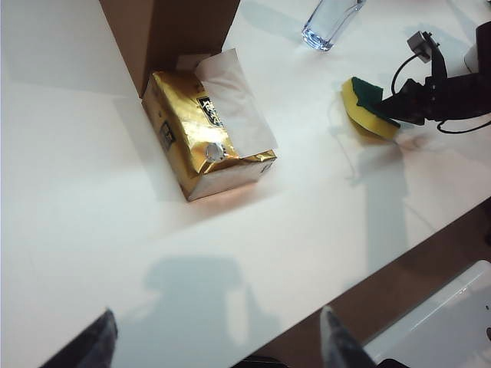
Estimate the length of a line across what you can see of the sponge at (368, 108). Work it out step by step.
Actual size ≈ 10.6 cm
Edge pixels: (353, 78), (382, 136)
Apparent size = √((382 − 353)² + (136 − 78)²) = 65 px
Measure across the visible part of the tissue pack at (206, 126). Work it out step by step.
Actual size ≈ 14.2 cm
Edge pixels: (181, 71), (235, 187)
Apparent size = √((235 − 181)² + (187 − 71)²) = 128 px
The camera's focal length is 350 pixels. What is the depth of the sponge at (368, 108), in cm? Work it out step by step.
Depth = focal length × actual size ÷ apparent size = 350 × 10.6 ÷ 65 = 57.1 cm
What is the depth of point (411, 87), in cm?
50.9
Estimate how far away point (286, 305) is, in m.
0.372
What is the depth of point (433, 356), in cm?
42.6
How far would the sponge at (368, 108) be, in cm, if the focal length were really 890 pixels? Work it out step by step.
Depth = focal length × actual size ÷ apparent size = 890 × 10.6 ÷ 65 = 145.1 cm
